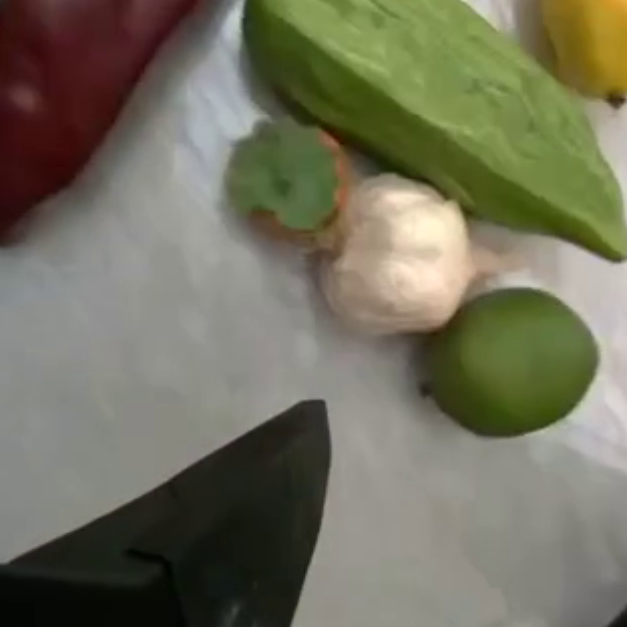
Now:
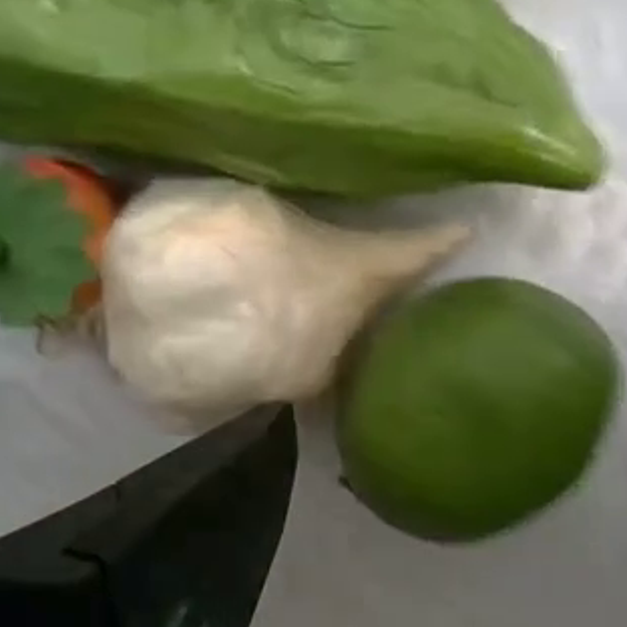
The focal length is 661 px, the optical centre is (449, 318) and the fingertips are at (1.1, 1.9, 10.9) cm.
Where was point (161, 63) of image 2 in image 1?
[453, 122]
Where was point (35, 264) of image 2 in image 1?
[304, 194]
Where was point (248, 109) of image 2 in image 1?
[484, 161]
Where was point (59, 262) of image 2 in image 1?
[318, 199]
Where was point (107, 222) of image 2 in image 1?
[348, 190]
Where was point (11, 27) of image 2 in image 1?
[391, 78]
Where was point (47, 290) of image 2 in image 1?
[304, 212]
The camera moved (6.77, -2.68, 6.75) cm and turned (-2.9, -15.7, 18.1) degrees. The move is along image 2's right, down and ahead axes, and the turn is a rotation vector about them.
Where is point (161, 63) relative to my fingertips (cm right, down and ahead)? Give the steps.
In image 1: (453, 122)
Lens distortion: small
With the camera's turn undone = (453, 122) rotated by (2.9, 15.7, -18.1) degrees = (567, 59)
Shift in x = 567 − 161 = 406 px
Pixels from centre = 567 − 449 = 118 px
Depth = (focal length × move right − pixels from centre × move ahead) / shift = (661 × 6.77 − 118 × 6.75) / 406 = (4474.97 − 796.5) / 406 = 3678.47 / 406 = 9.1 cm
Right of the camera = (x − centre x) × depth / focal length = (161 − 449) × 9.1 / 661 = -4.0 cm
Down from the camera = (y − centre y) × depth / focal length = (63 − 318) × 9.1 / 661 = -3.5 cm
From the fingertips = (right, down, depth) − fingertips = (-4.0, -3.5, 9.1) − (1.1, 1.9, 10.9) = (-5.1, -5.4, -1.8) cm
Between the fingers? no
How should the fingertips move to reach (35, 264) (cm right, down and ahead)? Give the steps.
In image 1: (304, 194)
Lens distortion: small
With the camera's turn undone = (304, 194) rotated by (2.9, 15.7, -18.1) degrees = (448, 186)
Shift in x = 448 − 35 = 413 px
Pixels from centre = 448 − 449 = -1 px
Depth = (focal length × move right − pixels from centre × move ahead) / shift = (661 × 6.77 − (-1) × 6.75) / 413 = (4474.97 − (-6.75)) / 413 = 4481.72 / 413 = 10.9 cm
Right of the camera = (x − centre x) × depth / focal length = (35 − 449) × 10.9 / 661 = -6.8 cm
Down from the camera = (y − centre y) × depth / focal length = (264 − 318) × 10.9 / 661 = -0.9 cm
From the fingertips = (right, down, depth) − fingertips = (-6.8, -0.9, 10.9) − (1.1, 1.9, 10.9) = (-7.9, -2.8, 0.0) cm
Between the fingers? no
